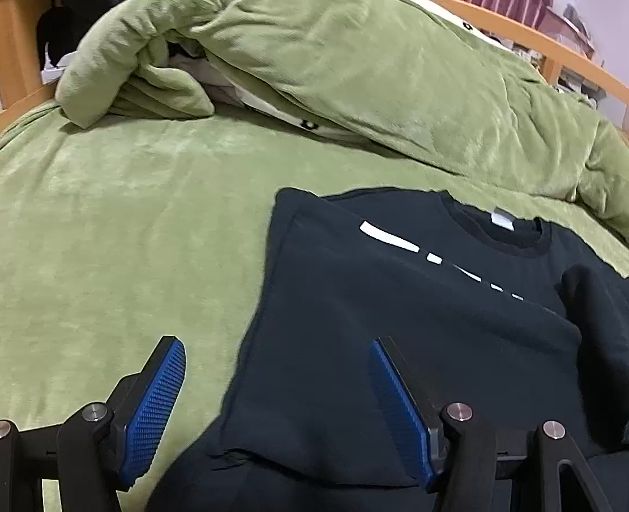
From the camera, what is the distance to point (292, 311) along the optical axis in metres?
0.248

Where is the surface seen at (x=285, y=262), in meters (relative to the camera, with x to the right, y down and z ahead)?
(-0.023, 0.005, 0.279)

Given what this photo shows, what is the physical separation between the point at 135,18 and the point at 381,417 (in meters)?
0.528

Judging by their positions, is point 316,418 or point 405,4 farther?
point 405,4

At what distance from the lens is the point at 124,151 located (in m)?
0.411

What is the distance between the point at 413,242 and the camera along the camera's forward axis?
13.12 inches

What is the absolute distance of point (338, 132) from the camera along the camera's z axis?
0.476m

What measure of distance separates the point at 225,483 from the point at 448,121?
506mm

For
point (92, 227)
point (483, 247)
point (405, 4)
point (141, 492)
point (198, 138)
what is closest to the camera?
point (141, 492)

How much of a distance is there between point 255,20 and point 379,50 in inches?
7.27

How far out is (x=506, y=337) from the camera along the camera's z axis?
0.875 feet

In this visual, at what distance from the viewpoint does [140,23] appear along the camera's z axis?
1.156 ft

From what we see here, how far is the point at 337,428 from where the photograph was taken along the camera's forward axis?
0.194 metres

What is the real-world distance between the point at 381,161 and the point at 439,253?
18.3 centimetres

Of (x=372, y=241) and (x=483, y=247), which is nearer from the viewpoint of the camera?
(x=372, y=241)

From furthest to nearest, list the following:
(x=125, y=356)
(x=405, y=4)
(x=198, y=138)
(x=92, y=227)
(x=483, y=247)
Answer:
(x=405, y=4), (x=198, y=138), (x=483, y=247), (x=92, y=227), (x=125, y=356)

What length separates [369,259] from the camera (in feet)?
0.955

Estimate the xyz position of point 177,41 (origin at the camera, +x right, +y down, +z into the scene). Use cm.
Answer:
(-20.3, -33.4, 43.7)

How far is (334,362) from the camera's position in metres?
0.226

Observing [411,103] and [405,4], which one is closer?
[411,103]

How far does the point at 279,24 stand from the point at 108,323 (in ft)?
1.406

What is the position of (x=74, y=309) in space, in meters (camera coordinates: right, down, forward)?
(-0.194, 0.045, 0.234)

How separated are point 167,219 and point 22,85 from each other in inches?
19.57
